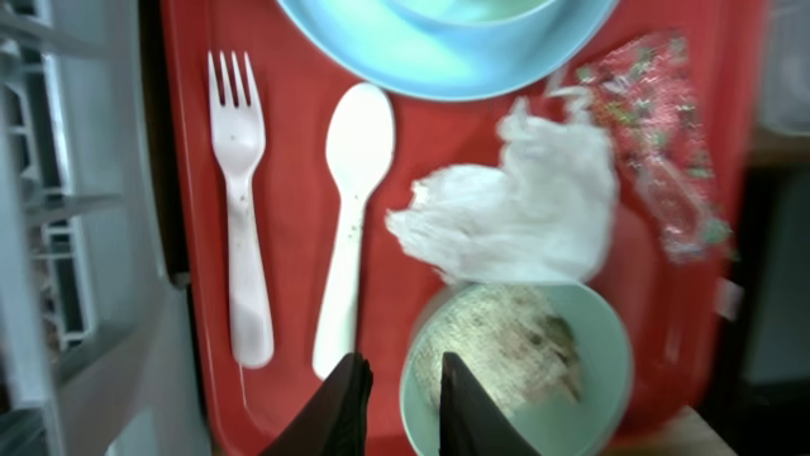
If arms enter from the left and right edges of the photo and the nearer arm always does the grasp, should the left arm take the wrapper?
no
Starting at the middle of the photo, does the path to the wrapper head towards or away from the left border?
away from
